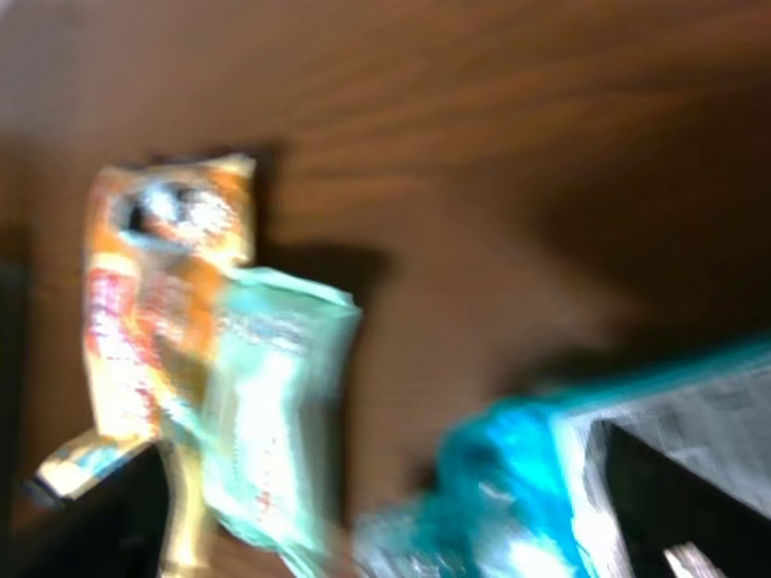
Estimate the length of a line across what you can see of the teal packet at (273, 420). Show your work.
Physical span ≈ 11.2 cm
Edge pixels: (259, 546), (291, 277)
Apparent span = √((291 − 259)² + (546 − 277)²) = 271 px
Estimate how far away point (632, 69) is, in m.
0.162
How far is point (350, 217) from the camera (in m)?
0.227
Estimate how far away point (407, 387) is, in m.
0.204
